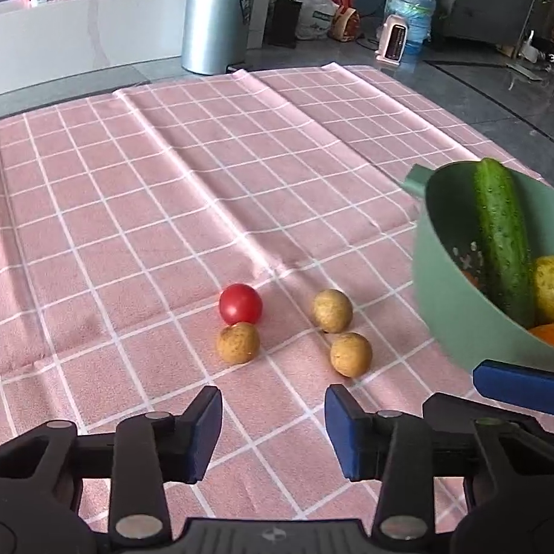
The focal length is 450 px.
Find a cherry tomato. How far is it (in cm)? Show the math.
Position in the image: (238, 303)
Opposite edges: (219, 304), (262, 304)
Span in pixels = 262 - 219 = 43 px
Physical span: about 2.6 cm
Distance from the camera = focal length * physical span / span in pixels = 450 * 2.6 / 43 = 27.2 cm
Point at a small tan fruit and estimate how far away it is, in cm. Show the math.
Position in the image: (349, 350)
Opposite edges: (351, 333), (351, 377)
Span in pixels = 377 - 333 = 44 px
Physical span: about 2.6 cm
Distance from the camera = focal length * physical span / span in pixels = 450 * 2.6 / 44 = 26.6 cm
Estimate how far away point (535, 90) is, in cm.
245.1
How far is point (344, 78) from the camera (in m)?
0.615
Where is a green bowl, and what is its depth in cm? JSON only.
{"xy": [467, 325], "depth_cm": 24.0}
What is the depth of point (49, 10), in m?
1.191
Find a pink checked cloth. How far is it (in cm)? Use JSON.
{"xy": [3, 279], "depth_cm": 27.4}
